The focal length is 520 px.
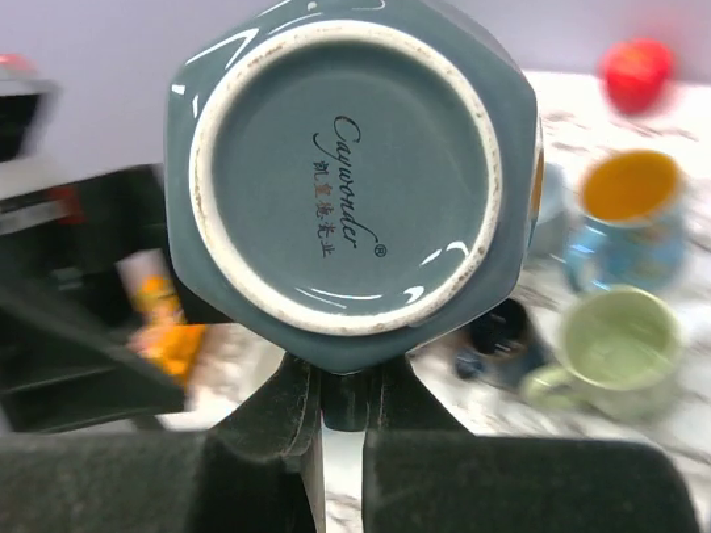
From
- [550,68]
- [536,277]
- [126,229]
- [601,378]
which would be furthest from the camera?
[550,68]

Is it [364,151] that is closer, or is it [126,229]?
[364,151]

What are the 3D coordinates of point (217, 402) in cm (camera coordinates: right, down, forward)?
(-18.3, 18.1, 69.0)

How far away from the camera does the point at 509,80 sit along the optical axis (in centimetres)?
8.4

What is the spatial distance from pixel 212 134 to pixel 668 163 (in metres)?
0.442

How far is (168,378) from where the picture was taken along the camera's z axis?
8.77 inches

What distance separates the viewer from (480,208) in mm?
87

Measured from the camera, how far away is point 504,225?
0.088 meters

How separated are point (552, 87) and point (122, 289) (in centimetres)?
63.3

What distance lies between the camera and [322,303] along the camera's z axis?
9.2 cm

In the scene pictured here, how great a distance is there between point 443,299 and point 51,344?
0.654ft

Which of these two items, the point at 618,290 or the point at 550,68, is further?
the point at 550,68

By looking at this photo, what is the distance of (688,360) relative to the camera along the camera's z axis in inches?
16.93

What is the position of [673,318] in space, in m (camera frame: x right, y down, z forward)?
(0.236, 0.038, 0.370)

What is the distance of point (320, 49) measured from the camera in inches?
3.20

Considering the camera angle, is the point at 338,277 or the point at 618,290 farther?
the point at 618,290

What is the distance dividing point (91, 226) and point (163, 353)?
1.528 feet

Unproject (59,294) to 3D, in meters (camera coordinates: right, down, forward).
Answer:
(-0.129, 0.012, 0.230)

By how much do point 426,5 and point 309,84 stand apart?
0.023m

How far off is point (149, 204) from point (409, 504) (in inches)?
12.39

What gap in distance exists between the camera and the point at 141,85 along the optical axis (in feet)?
2.456

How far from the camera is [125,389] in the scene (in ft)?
0.736

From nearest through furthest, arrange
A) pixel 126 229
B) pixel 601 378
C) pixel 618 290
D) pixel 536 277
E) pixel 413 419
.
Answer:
1. pixel 413 419
2. pixel 126 229
3. pixel 618 290
4. pixel 601 378
5. pixel 536 277
